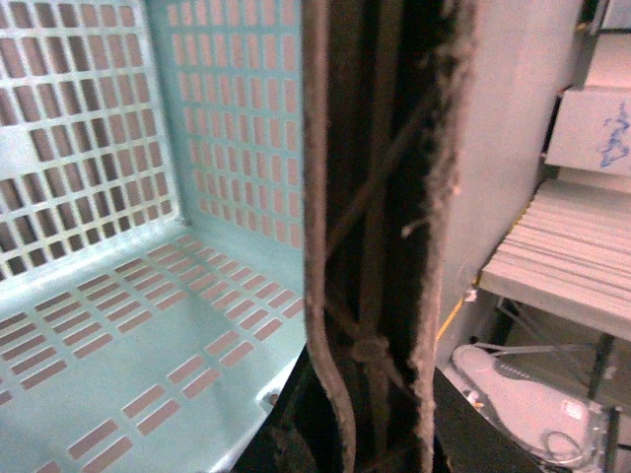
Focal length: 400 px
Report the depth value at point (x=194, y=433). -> 214mm
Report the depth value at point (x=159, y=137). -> 328mm
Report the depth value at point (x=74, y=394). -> 235mm
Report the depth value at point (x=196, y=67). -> 289mm
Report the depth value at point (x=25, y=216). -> 275mm
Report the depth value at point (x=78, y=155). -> 288mm
